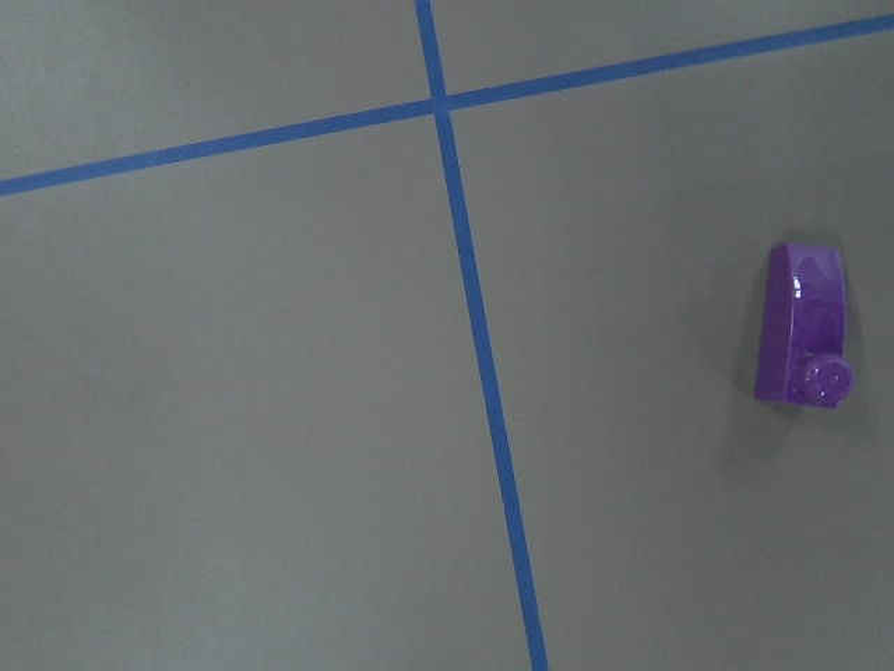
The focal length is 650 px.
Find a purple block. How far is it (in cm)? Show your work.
Location: (802, 369)
Edges: (802, 404), (819, 247)
Apparent size = sqrt((819 - 802)**2 + (404 - 247)**2) = 158 px
Actual size ~ 9.4 cm
Distance = focal length * actual size / apparent size = 650 * 9.4 / 158 = 38.7 cm
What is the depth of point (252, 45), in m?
0.425
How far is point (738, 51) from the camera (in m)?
0.415
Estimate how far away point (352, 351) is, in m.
0.412
